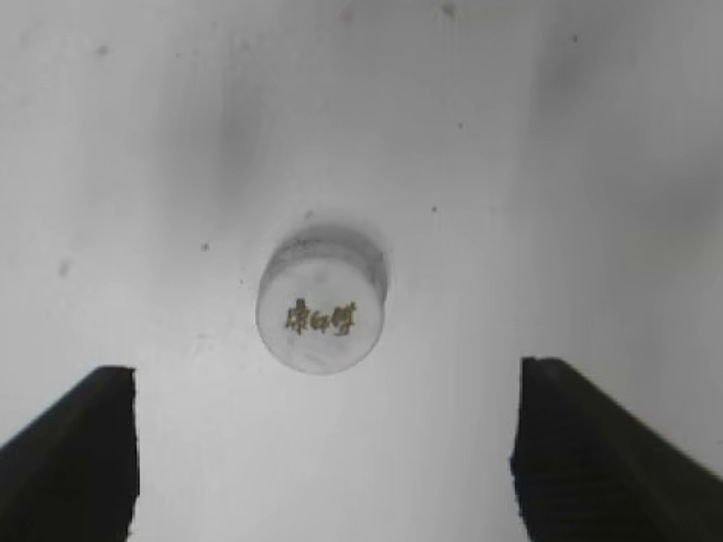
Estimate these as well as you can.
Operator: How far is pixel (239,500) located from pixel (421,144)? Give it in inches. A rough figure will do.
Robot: approx. 4 in
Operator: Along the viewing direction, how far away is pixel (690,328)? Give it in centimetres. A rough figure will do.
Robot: approx. 18 cm
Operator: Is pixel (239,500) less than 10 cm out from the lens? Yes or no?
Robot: no
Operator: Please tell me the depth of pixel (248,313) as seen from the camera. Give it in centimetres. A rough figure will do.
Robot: approx. 18 cm
